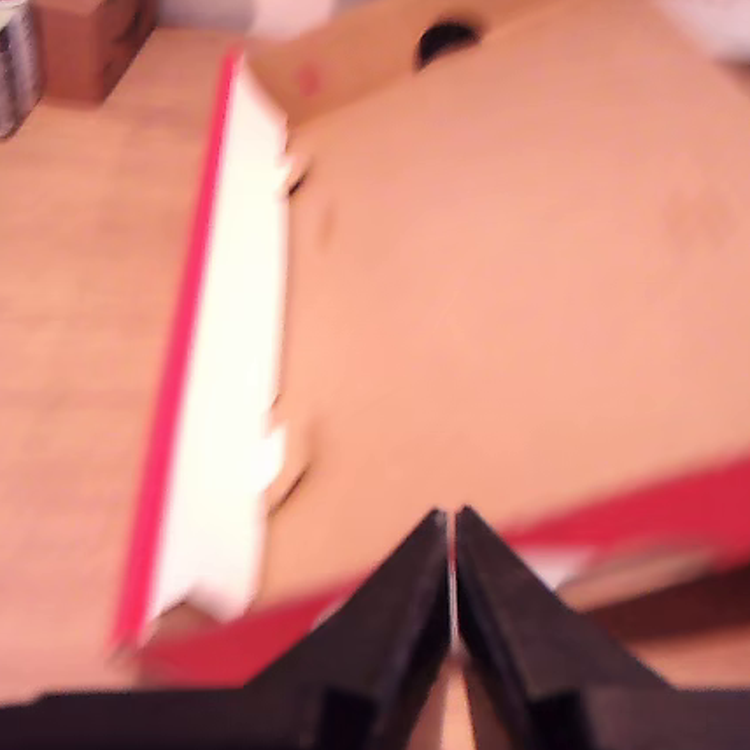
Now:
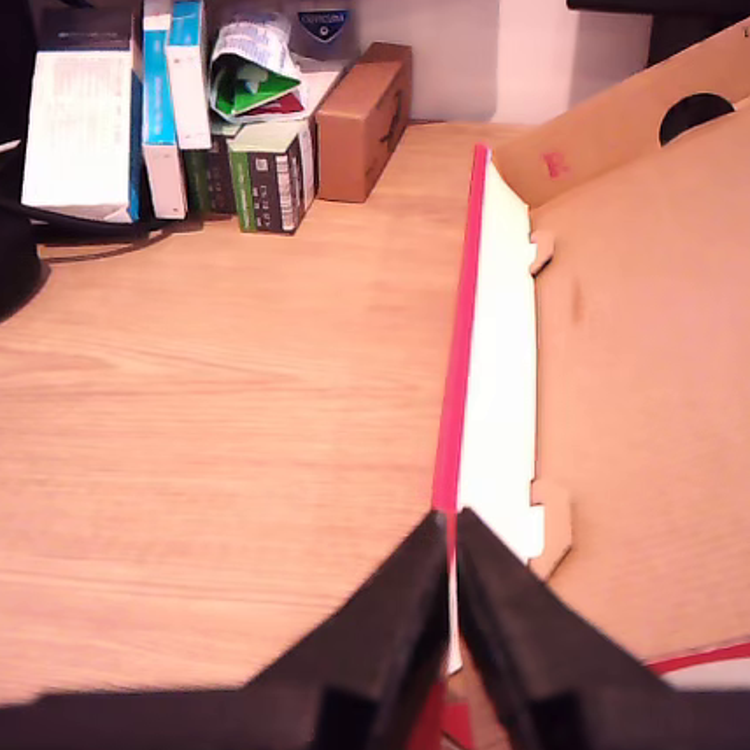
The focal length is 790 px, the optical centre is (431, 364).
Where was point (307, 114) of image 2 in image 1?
[20, 3]
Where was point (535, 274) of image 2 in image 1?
[287, 195]
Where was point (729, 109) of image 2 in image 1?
[480, 39]
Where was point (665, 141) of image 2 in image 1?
[421, 65]
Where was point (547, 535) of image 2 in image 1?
[287, 456]
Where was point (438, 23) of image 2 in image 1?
out of view
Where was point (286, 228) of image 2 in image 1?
out of view
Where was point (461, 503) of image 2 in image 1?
[184, 429]
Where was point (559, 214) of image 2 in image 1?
[314, 134]
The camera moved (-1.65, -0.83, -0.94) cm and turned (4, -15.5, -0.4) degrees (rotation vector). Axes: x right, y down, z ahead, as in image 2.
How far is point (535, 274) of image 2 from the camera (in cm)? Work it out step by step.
Match in image 1: (287, 195)
Lens distortion: small
Without the rotation = (287, 195) rotated by (-4, 15.5, 0.4) degrees = (504, 254)
Shift in x = 504 - 535 = -31 px
Pixels from centre = 504 - 431 = 73 px
Depth = (focal length × move right - pixels from centre × move ahead) / shift = (790 × (-1.65) - 73 × (-0.94)) / (-31) = (-1303.5 - (-68.62)) / (-31) = -1234.88 / (-31) = 39.8 cm
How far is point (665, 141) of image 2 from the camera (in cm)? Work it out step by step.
Match in image 1: (421, 65)
Lens distortion: small
Without the rotation = (421, 65) rotated by (-4, 15.5, 0.4) degrees = (639, 119)
Shift in x = 639 - 665 = -26 px
Pixels from centre = 639 - 431 = 208 px
Depth = (focal length × move right - pixels from centre × move ahead) / shift = (790 × (-1.65) - 208 × (-0.94)) / (-26) = (-1303.5 - (-195.52)) / (-26) = -1107.98 / (-26) = 42.6 cm
